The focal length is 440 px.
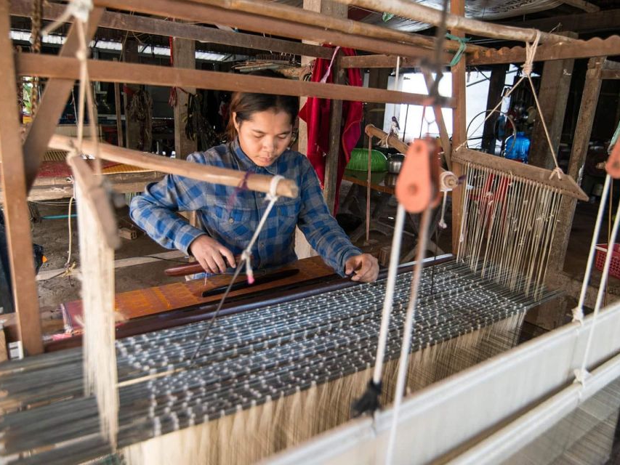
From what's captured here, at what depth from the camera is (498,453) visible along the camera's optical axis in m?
0.96

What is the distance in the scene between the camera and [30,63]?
0.85m

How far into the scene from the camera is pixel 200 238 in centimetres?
165

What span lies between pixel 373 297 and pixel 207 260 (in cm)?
61

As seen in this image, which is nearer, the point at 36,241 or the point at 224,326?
the point at 224,326

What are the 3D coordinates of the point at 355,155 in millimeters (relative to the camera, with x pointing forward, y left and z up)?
(6196, -643, 1078)

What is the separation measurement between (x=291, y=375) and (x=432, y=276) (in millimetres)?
790

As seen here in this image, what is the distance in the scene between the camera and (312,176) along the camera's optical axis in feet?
6.92

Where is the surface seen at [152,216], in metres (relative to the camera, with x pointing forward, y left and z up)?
(1.81, 0.65, 0.06)

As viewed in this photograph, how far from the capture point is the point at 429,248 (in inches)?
207

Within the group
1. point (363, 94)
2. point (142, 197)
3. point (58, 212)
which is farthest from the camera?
point (58, 212)

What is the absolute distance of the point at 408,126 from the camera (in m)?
14.8

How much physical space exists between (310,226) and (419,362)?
92 cm

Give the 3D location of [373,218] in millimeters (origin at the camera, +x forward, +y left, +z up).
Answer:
(6022, -873, 194)

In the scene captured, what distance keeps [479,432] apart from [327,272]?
918 millimetres

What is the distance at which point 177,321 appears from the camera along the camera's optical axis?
1.24m

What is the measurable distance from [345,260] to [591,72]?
6.98 ft

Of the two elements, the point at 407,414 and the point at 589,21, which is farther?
the point at 589,21

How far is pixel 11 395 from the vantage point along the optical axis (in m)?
0.88

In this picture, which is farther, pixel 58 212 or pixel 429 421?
pixel 58 212

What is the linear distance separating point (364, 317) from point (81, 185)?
0.90m

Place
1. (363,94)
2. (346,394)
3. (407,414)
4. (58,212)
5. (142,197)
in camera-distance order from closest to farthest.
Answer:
(407,414) → (346,394) → (363,94) → (142,197) → (58,212)

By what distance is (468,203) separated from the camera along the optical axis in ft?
6.59
